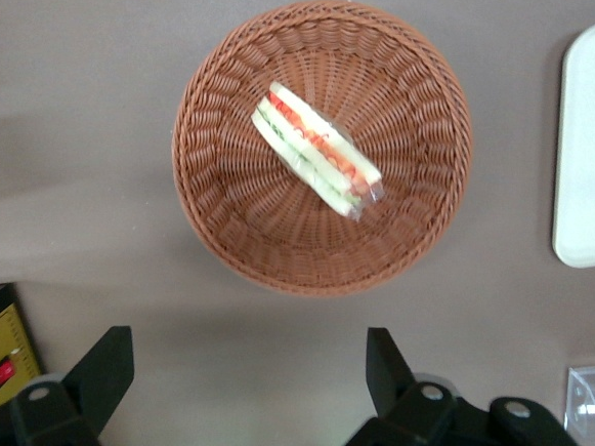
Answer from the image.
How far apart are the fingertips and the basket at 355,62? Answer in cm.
31.7

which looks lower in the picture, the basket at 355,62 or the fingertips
the fingertips

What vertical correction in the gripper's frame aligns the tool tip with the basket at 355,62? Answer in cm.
up by 15.4

